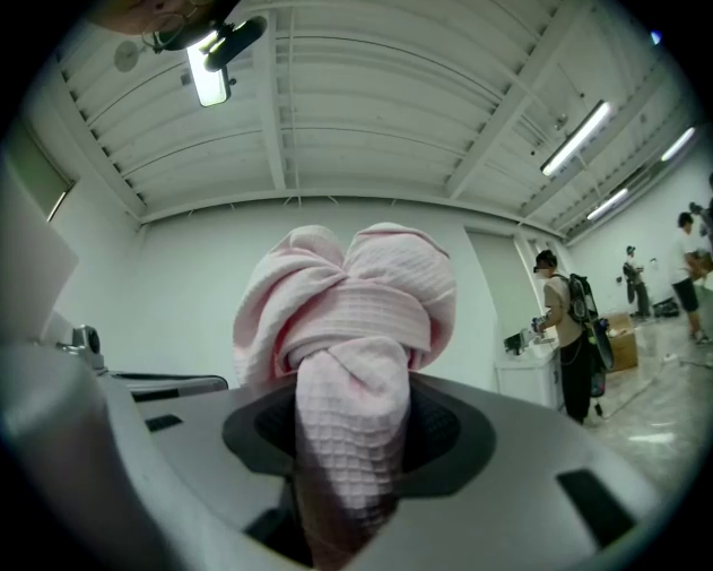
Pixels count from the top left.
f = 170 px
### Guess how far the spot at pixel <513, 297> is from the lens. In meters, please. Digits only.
1.665

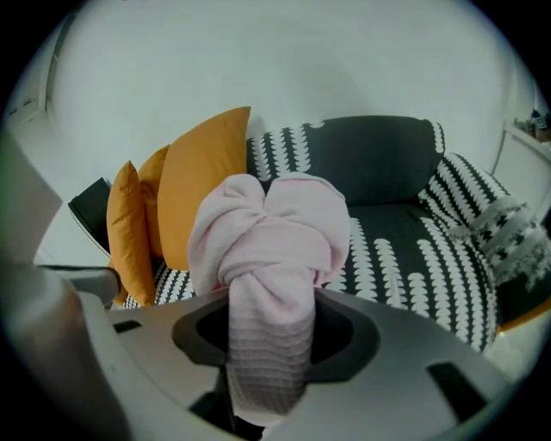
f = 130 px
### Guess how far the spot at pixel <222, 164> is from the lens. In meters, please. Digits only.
0.314

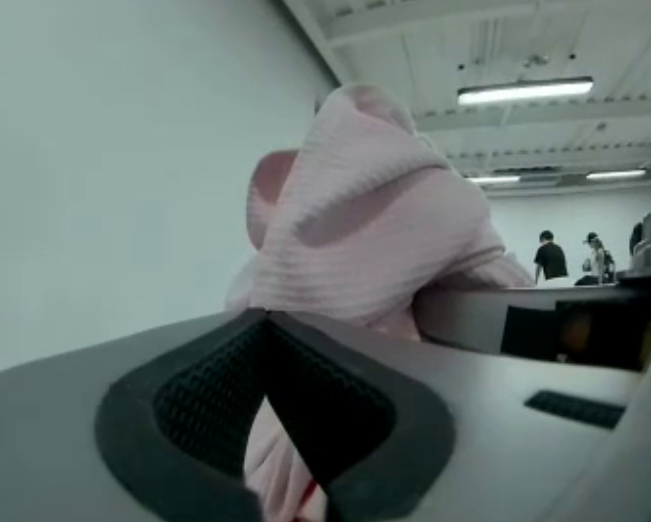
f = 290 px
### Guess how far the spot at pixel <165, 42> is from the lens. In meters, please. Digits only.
0.677

